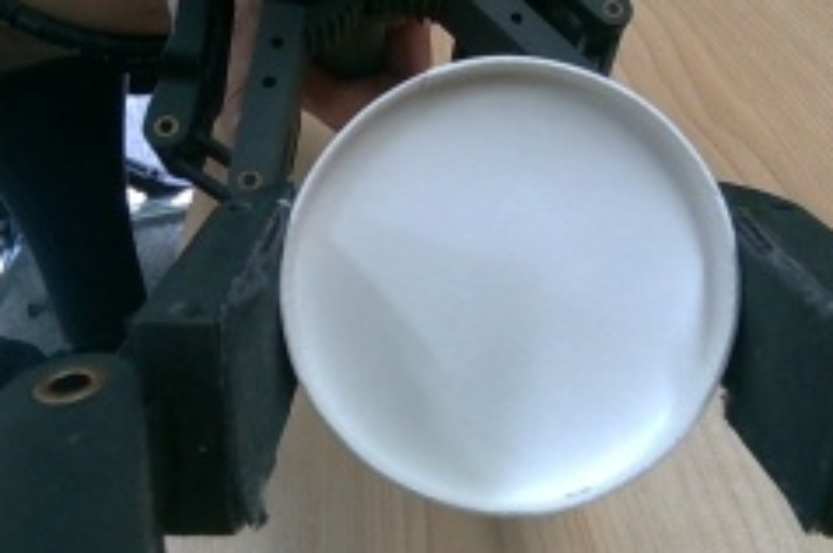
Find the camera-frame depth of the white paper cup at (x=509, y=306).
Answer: 9 cm.
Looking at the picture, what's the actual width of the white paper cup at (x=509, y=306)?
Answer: 5 cm.
